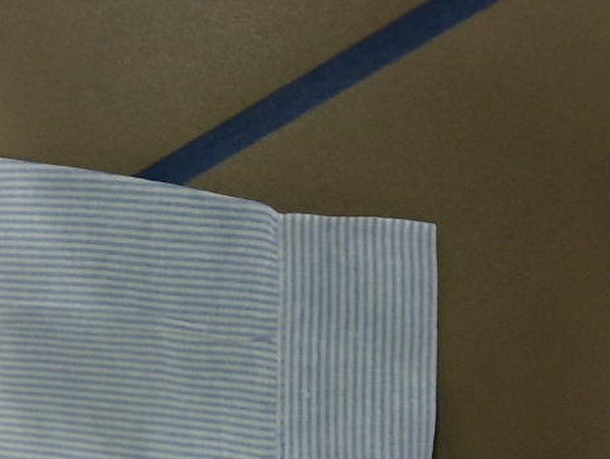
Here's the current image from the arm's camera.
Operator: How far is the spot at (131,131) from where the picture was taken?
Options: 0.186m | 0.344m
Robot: 0.186m
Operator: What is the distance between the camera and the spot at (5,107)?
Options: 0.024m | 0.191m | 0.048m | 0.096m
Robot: 0.191m
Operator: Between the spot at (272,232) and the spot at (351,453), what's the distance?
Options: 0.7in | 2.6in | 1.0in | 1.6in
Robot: 2.6in
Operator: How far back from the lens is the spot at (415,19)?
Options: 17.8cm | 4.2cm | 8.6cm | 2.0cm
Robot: 17.8cm
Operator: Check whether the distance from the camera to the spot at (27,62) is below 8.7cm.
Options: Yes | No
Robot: No
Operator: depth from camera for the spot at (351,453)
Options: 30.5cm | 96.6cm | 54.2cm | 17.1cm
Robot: 17.1cm
